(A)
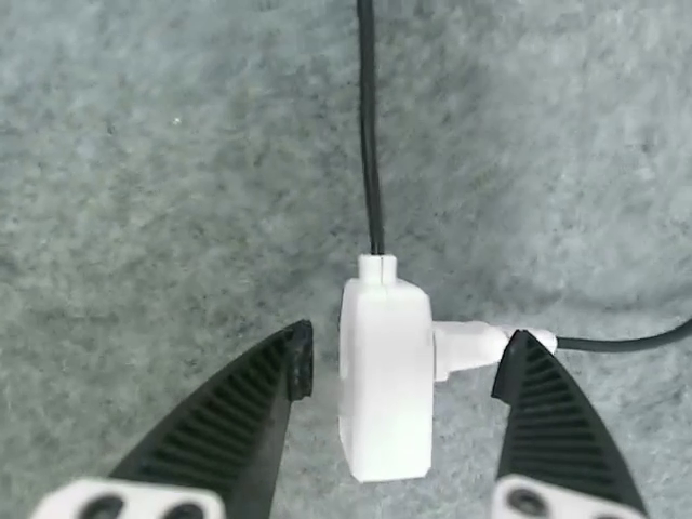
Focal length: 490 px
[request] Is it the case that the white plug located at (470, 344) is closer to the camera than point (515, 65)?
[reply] yep
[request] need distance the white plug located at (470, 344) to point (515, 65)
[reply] around 9.7 cm
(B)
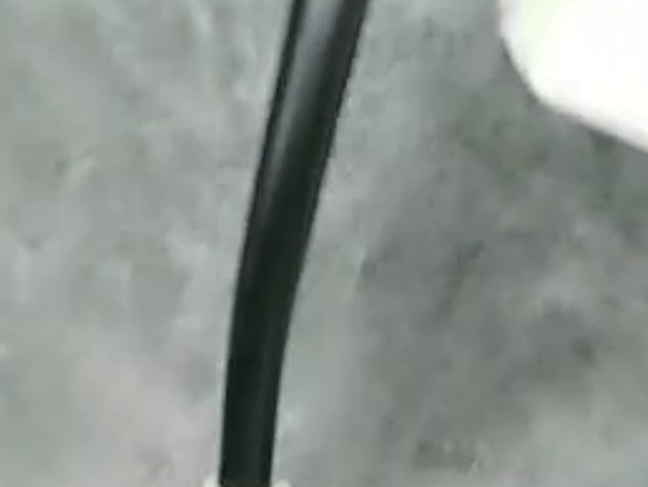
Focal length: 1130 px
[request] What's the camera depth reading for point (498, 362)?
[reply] around 14.0 cm
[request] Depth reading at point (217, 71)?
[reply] around 12.6 cm
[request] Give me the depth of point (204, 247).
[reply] around 13.4 cm
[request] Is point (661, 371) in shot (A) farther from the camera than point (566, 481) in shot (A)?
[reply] yep
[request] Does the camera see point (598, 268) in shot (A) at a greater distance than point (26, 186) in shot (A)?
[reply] yep
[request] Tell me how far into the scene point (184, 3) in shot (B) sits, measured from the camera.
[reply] around 12.3 cm
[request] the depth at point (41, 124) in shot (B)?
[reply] around 12.9 cm
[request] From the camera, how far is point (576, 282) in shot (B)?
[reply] around 13.6 cm
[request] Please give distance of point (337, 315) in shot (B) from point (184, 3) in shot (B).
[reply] around 4.0 cm
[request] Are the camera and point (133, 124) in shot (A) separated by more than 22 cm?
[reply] nope
